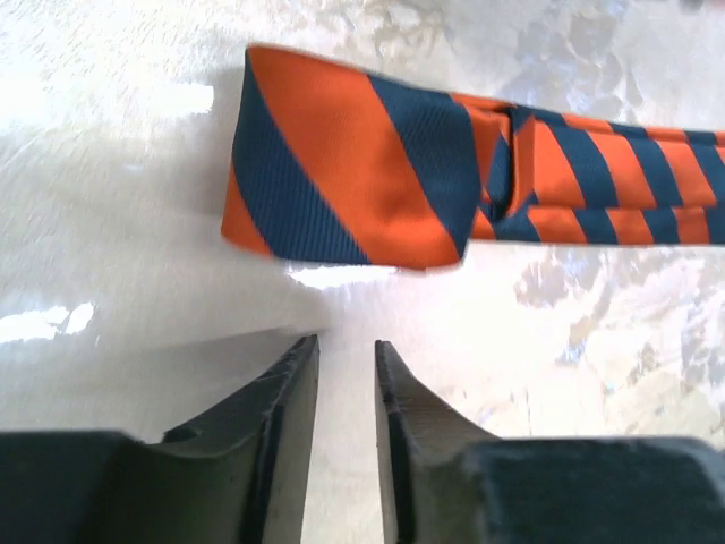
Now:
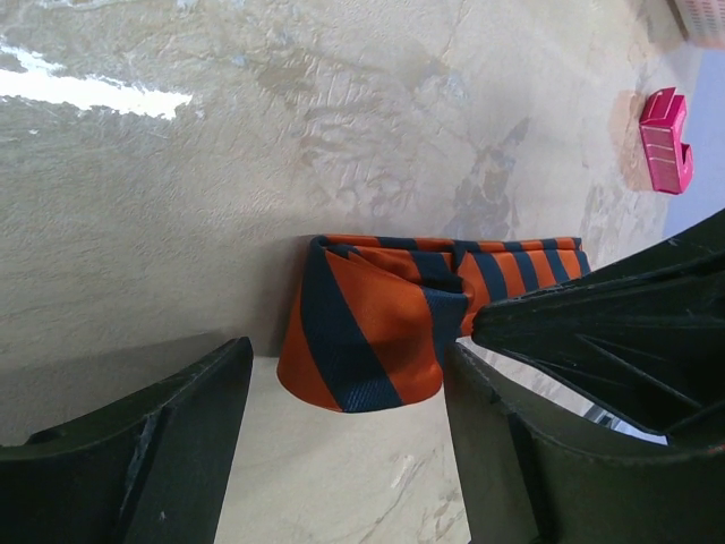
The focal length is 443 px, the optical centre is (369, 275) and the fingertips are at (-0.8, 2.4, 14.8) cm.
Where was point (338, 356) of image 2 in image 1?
[263, 182]
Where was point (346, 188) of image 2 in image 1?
[330, 11]
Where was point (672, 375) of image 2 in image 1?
out of view
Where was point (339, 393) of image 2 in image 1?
[266, 229]
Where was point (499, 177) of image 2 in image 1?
[597, 25]
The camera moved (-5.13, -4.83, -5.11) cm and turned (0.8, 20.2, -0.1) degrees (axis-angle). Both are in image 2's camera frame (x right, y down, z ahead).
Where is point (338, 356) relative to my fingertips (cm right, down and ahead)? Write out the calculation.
Same point in image 1: (263, 182)
Lens distortion: small
With the camera's turn undone = (263, 182) rotated by (-0.8, -20.2, 0.1) degrees = (75, 173)
Parallax in x = 75 - 338 = -263 px
Pixels from centre = 75 - 369 = -294 px
Depth = (focal length · move right - pixels from centre · move ahead) / parallax = (443 · (-5.13) - (-294) · (-5.11)) / (-263) = (-2272.59 - 1502.34) / (-263) = -3774.93 / (-263) = 14.4 cm
Right of the camera = (x - centre x) · depth / focal length = (338 - 369) · 14.4 / 443 = -1.0 cm
Down from the camera = (y - centre y) · depth / focal length = (356 - 275) · 14.4 / 443 = 2.6 cm
Offset = (right, down, depth) - fingertips = (-1.0, 2.6, 14.4) - (-0.8, 2.4, 14.8) = (-0.2, 0.2, -0.4) cm
Would closing now pinch that exact spot? yes
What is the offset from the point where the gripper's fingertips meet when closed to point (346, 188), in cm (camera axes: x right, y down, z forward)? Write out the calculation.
Same point in image 1: (330, 11)
Lens distortion: small
With the camera's turn undone = (330, 11) rotated by (-0.8, -20.2, 0.1) degrees = (162, -7)
Parallax in y = -7 - 188 = -195 px
Pixels from centre = -7 - 275 = -282 px
Depth = (focal length · move down - pixels from centre · move ahead) / parallax = (443 · (-4.83) - (-282) · (-5.11)) / (-195) = (-2139.69 - 1441.02) / (-195) = -3580.71 / (-195) = 18.4 cm
Right of the camera = (x - centre x) · depth / focal length = (346 - 369) · 18.4 / 443 = -1.0 cm
Down from the camera = (y - centre y) · depth / focal length = (188 - 275) · 18.4 / 443 = -3.6 cm
Offset = (right, down, depth) - fingertips = (-1.0, -3.6, 18.4) - (-0.8, 2.4, 14.8) = (-0.2, -6.0, 3.6) cm
Would closing now pinch that exact spot? no
